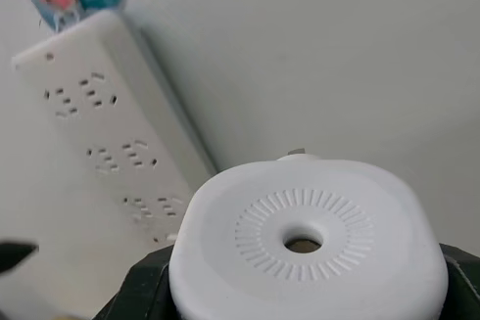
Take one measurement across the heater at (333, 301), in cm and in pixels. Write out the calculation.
Physical size ≈ 4.9 cm
Opposite edges: (173, 301), (444, 301)
Size in the image = 444 - 173 = 271 px
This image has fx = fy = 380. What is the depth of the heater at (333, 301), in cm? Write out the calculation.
Depth = focal length × physical size / size in the image = 380 × 4.9 / 271 = 6.9 cm
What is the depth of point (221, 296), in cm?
6.9
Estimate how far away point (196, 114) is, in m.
0.26
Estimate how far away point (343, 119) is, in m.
0.23
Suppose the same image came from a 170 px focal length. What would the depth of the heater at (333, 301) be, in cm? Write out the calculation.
Depth = focal length × physical size / size in the image = 170 × 4.9 / 271 = 3.1 cm
